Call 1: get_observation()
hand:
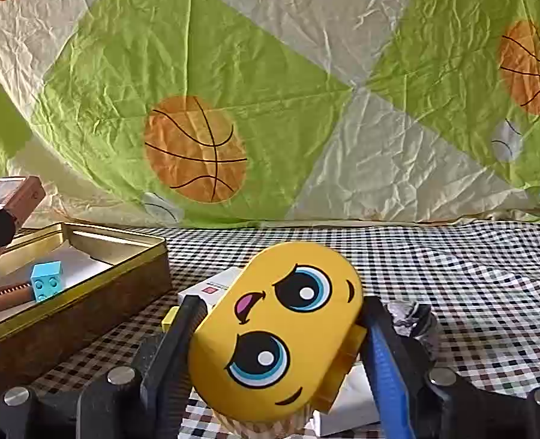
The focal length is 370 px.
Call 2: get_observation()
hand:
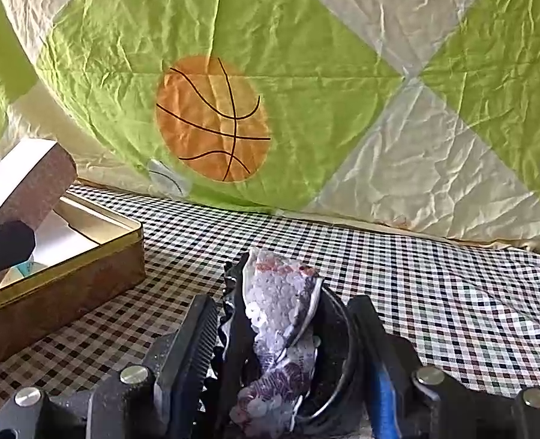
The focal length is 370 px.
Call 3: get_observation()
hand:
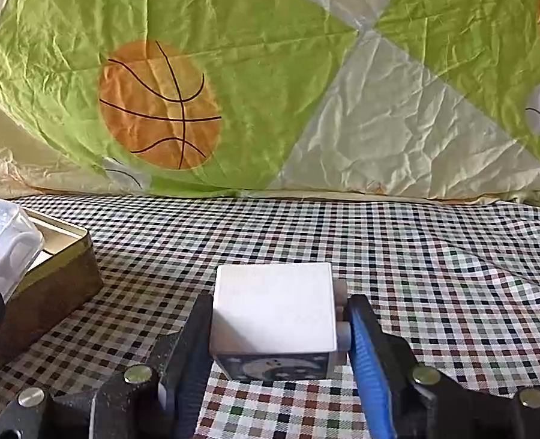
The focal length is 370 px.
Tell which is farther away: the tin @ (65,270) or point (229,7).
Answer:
point (229,7)
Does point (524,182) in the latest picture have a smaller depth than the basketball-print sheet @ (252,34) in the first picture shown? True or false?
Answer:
True
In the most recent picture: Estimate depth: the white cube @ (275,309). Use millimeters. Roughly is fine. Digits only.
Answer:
108
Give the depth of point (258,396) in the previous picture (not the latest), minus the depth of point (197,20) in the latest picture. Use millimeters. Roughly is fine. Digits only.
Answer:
-275
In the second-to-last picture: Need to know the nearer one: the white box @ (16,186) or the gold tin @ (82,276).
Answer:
white box
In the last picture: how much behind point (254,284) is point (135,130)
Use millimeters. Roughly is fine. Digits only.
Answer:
301
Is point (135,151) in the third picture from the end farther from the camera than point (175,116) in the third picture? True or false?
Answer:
True
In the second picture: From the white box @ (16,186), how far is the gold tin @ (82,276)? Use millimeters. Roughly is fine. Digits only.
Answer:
138
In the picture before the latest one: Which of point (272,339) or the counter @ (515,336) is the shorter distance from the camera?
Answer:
point (272,339)
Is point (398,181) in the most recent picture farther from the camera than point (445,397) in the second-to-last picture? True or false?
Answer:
True
